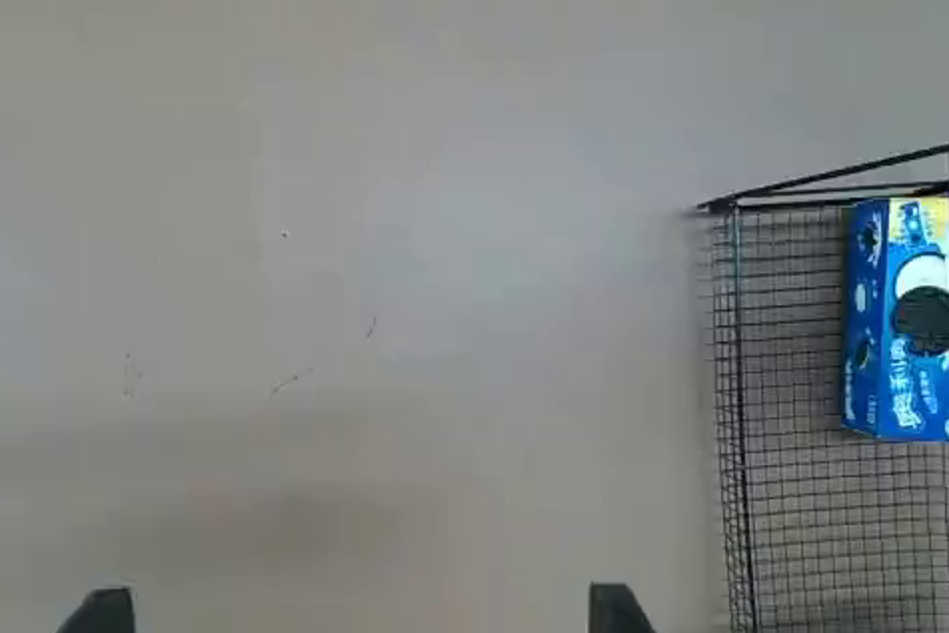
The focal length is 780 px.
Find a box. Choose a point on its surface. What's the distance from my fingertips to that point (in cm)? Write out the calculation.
Where the fingertips would meet: pixel (370, 592), depth ≈ 15.6 cm
Box: pixel (900, 302), depth ≈ 55.1 cm
Ahead = object depth − fingertip depth = 55.1 − 15.6 = 39.5 cm
Right of the fingertips ≈ 35.9 cm
Down from the fingertips ≈ -6.8 cm
Distance = √(ahead² + right² + down²) = √(39.5² + 35.9² + (-6.8)²) = 53.8 cm
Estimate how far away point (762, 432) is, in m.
0.613
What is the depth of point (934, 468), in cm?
61.5
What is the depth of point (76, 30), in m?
0.604
